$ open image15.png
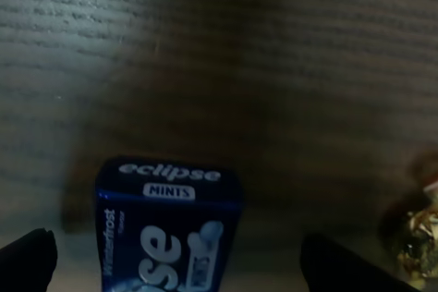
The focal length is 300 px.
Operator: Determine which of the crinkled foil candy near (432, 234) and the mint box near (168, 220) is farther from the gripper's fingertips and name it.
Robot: The crinkled foil candy
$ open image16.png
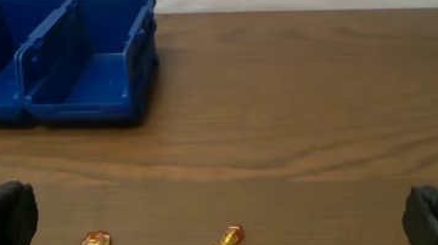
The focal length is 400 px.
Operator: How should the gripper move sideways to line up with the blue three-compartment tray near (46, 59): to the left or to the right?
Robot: Left
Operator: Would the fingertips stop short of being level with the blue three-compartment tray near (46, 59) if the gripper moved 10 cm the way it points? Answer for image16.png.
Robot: Yes
